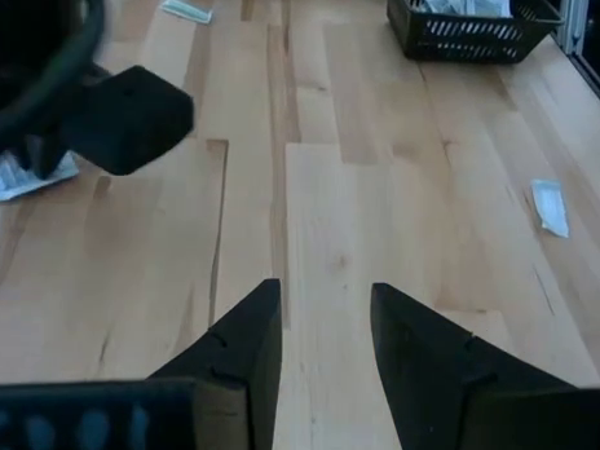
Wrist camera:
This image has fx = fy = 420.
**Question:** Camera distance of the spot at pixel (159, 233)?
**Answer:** 10.5in

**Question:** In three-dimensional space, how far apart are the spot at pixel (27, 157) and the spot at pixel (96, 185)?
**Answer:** 1.8in

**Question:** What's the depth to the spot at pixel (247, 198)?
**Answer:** 11.5in

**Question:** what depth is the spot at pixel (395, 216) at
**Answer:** 11.7in

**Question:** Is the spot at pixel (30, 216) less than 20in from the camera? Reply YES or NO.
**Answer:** YES

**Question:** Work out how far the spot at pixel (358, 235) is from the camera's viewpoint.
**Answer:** 11.1in

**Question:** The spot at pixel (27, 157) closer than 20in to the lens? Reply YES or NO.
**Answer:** YES

